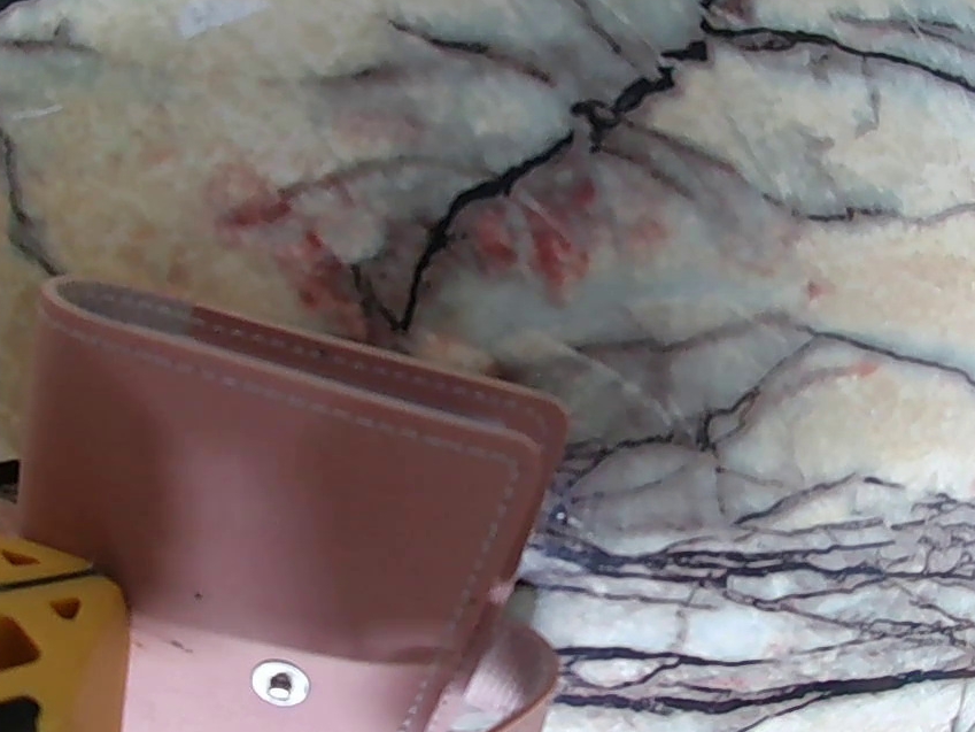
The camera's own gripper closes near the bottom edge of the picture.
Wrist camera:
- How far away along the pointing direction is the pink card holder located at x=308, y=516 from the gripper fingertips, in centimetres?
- Around 2.1 centimetres
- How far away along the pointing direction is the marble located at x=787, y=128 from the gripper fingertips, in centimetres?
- Around 5.2 centimetres
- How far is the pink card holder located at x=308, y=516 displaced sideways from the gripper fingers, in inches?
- Left: 0.6 inches
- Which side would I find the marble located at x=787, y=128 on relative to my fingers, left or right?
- Right
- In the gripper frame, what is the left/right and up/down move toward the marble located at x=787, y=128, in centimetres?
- Right: 5.7 centimetres, up: 6.3 centimetres
